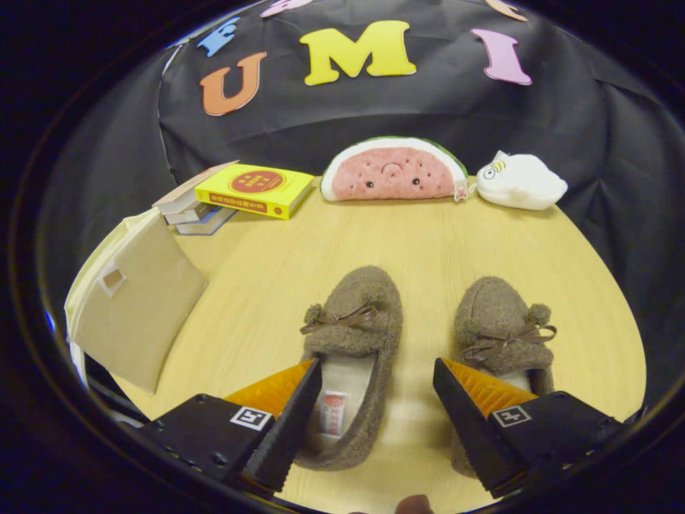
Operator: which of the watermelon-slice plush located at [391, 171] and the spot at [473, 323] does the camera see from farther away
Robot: The watermelon-slice plush located at [391, 171].
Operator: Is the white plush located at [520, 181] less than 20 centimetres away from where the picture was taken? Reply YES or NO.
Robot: NO.
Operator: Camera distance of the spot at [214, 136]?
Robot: About 73.3 centimetres.
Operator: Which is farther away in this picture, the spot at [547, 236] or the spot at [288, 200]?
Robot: The spot at [288, 200].
